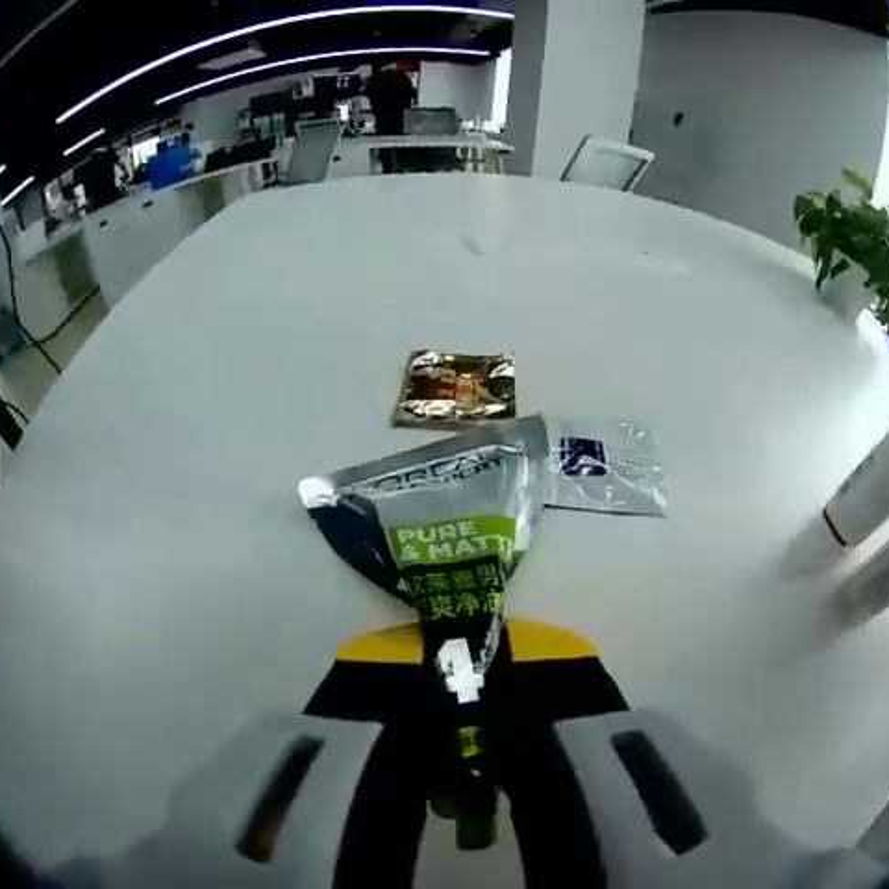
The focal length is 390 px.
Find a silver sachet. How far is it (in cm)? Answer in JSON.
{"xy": [604, 463], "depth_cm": 18.9}
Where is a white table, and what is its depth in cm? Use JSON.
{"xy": [197, 519], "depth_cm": 15.3}
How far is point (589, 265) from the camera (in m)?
0.38
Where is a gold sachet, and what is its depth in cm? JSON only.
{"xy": [456, 388], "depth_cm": 22.1}
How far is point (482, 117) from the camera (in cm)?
347.8
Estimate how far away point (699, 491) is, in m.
0.18
